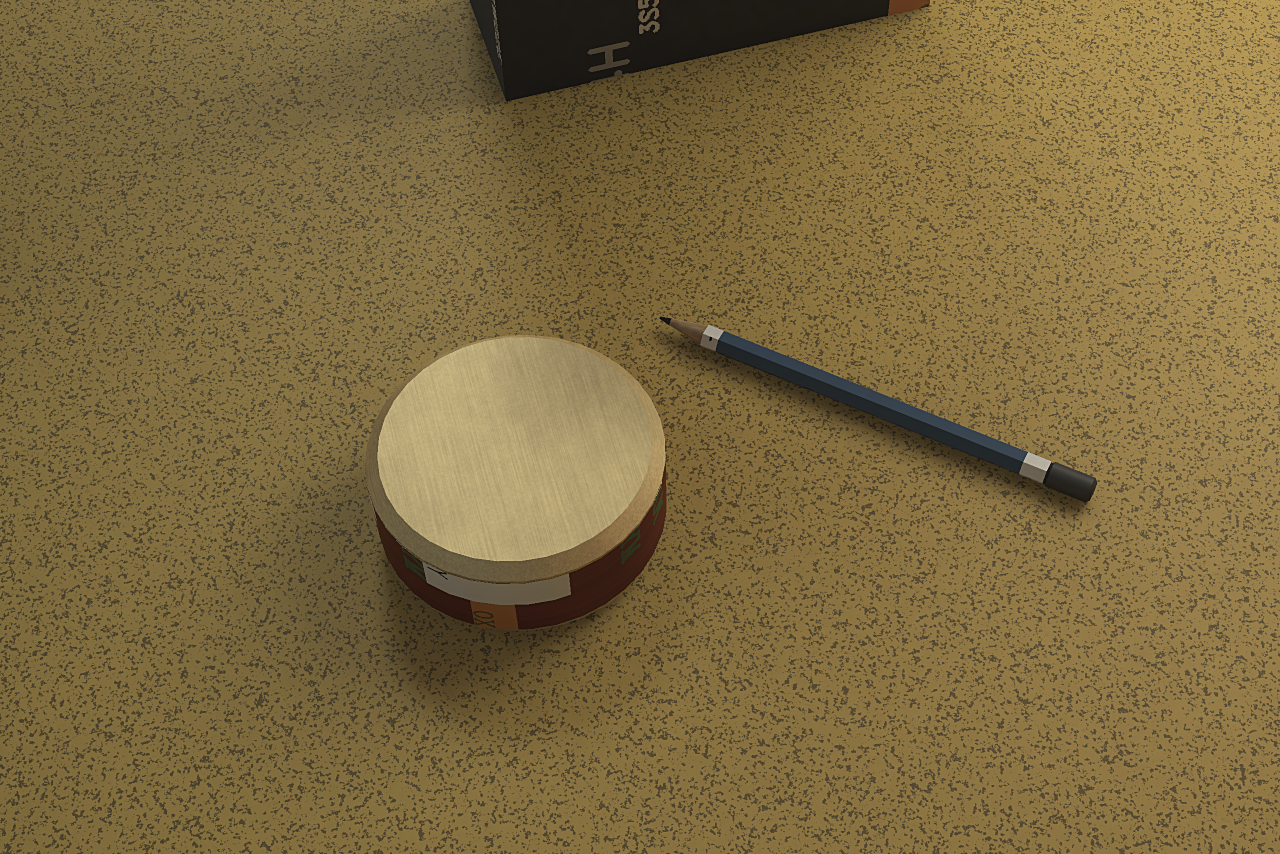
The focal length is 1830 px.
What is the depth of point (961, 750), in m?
0.496
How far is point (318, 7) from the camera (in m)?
0.675
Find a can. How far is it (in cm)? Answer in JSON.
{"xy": [518, 482], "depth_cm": 50.8}
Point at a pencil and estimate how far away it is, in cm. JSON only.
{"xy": [891, 410], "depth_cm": 55.4}
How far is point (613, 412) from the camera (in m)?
0.521
